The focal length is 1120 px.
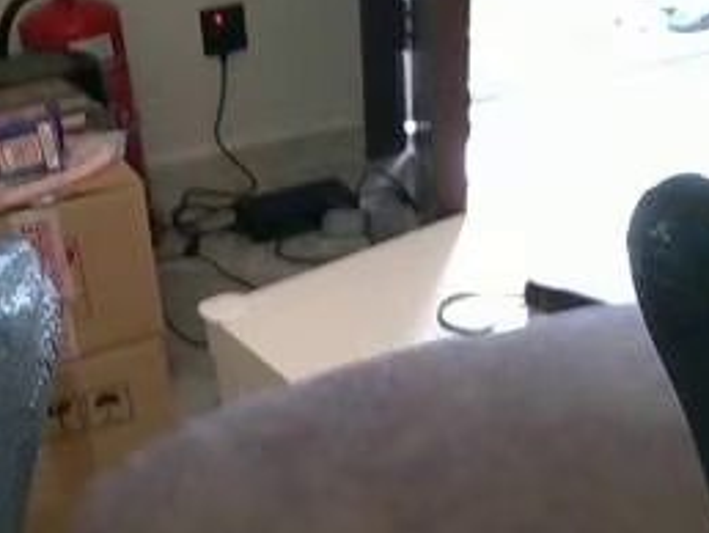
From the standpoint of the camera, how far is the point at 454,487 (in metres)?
0.419

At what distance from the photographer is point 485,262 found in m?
1.022

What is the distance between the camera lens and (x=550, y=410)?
0.457m

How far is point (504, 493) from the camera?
41.7 centimetres

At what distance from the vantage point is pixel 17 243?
3.77 inches

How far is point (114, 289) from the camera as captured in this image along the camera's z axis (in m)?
1.091

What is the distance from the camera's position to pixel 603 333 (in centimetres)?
51.8
